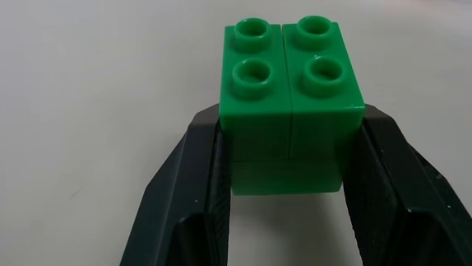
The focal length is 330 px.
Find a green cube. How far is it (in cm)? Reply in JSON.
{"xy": [295, 94], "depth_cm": 7.6}
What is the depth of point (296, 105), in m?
0.073
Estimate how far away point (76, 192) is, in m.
0.111
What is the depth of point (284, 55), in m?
0.086
